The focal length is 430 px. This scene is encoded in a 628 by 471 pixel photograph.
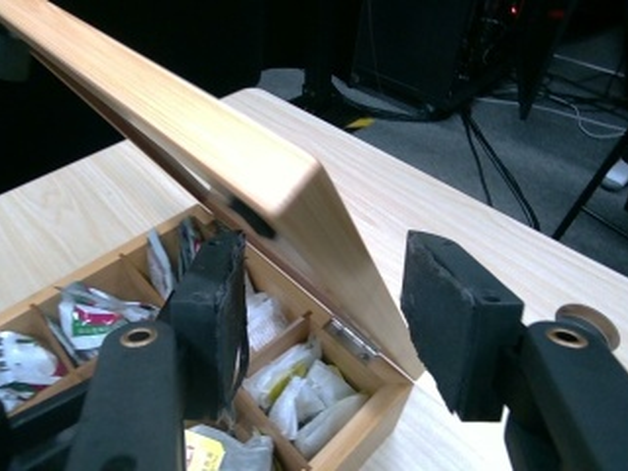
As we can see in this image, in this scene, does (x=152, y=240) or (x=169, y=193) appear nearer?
(x=152, y=240)

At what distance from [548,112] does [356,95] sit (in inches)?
32.34

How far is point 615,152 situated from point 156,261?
113.9cm

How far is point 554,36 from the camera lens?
1445 millimetres

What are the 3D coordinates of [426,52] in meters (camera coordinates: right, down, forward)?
(0.420, -0.687, 1.619)

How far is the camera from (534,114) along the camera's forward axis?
1867mm

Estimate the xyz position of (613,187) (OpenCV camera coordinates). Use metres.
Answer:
(1.019, -0.164, 1.512)

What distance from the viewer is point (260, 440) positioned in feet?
0.809

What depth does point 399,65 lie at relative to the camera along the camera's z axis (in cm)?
171.2

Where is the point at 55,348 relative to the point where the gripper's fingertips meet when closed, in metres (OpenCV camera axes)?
(-0.172, 0.068, 0.157)

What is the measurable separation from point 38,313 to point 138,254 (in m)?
0.080

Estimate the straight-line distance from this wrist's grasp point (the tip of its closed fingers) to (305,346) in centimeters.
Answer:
19.6

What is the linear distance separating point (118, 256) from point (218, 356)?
285 mm

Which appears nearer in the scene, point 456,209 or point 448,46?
point 456,209

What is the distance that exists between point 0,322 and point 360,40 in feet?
5.653

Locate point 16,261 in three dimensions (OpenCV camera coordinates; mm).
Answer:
(-301, 27, 411)

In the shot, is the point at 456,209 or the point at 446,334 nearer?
the point at 446,334

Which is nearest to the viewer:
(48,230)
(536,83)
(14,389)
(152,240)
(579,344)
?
(579,344)

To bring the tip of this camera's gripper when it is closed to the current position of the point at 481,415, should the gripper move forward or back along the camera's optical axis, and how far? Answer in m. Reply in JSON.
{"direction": "back", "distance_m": 0.036}

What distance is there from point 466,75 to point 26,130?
5.254 feet

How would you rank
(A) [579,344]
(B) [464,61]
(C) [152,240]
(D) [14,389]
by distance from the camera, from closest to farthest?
1. (A) [579,344]
2. (D) [14,389]
3. (C) [152,240]
4. (B) [464,61]

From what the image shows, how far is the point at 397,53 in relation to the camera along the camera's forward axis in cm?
168.7

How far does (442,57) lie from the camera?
1.602 m

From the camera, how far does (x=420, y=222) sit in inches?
18.51

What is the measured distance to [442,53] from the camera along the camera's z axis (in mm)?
1595

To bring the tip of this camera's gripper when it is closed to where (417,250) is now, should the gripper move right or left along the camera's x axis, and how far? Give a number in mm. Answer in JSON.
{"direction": "right", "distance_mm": 20}

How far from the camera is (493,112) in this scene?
6.136ft
